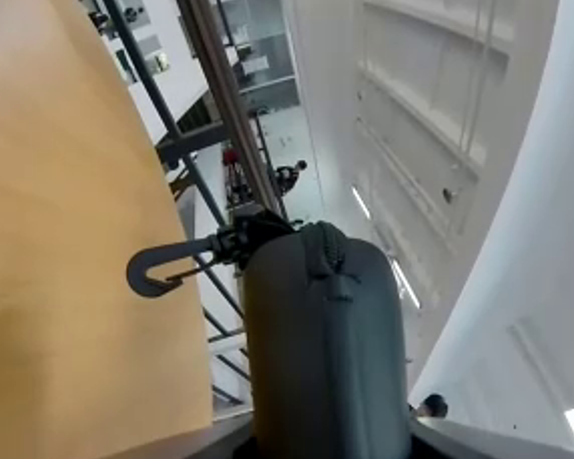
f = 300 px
Let me know the depth of the dark case at (x=322, y=365).
(A) 2.6 in
(B) 5.4 in
(A)
Let me know the depth of the surface at (x=285, y=443).
(A) 12.2 in
(B) 5.6 in
(C) 1.2 in
(D) 2.6 in
(D)
Let me know the depth of the surface at (x=566, y=279).
(A) 58.7 in
(B) 87.8 in
(B)
Let me know the depth of the surface at (x=121, y=179).
(A) 13.8 in
(B) 21.9 in
(C) 8.7 in
(D) 5.5 in
(B)
Let me know the depth of the surface at (x=279, y=395).
(A) 5.4 in
(B) 2.7 in
(B)
Let me know the depth of the surface at (x=93, y=237).
(A) 35.6 in
(B) 16.4 in
(B)
Estimate how far from the lens the surface at (x=388, y=65) is.
(A) 389.1 in
(B) 837.6 in
(C) 180.8 in
(C)
